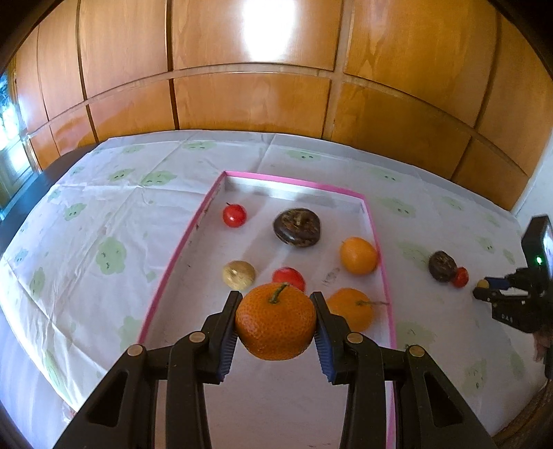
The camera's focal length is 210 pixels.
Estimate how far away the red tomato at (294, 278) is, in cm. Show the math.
True size ~ 2.7 cm
Edge pixels: (274, 272), (305, 282)
Size in the image = sqrt((305 - 274)**2 + (282 - 272)**2) = 33 px
Distance from the camera = focal length * true size / size in the image = 210 * 2.7 / 33 = 17.2 cm
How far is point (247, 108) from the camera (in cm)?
41.0
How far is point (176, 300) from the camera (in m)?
0.170
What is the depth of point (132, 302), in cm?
16.7
